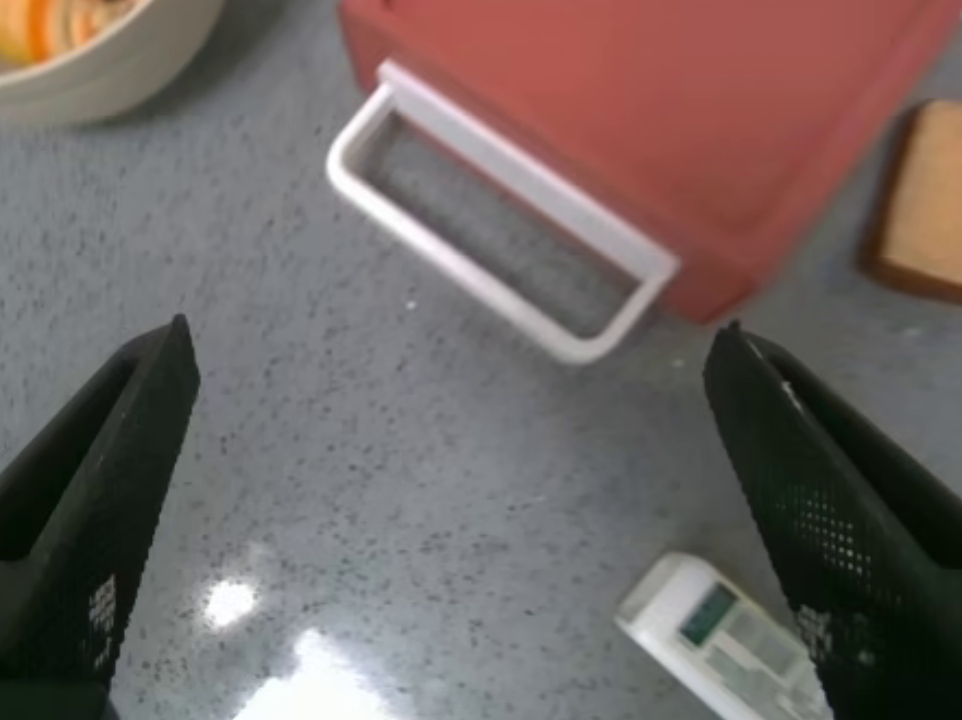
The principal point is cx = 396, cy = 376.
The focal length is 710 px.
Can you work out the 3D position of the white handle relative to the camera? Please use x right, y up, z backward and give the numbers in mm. [4, 121, -303]
